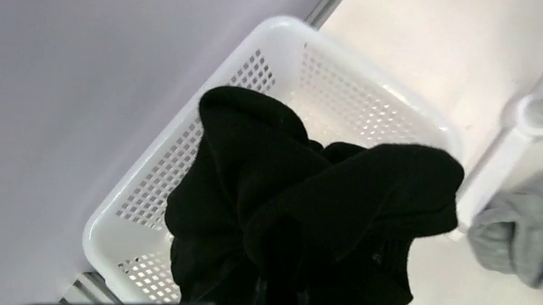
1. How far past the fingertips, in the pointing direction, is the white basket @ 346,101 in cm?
29.1 centimeters
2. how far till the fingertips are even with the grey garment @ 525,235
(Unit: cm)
14.5 centimeters
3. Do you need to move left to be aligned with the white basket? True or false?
false
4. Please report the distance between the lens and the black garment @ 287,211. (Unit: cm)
11.3 centimeters
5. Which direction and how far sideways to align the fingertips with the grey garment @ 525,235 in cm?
right 26.8 centimeters
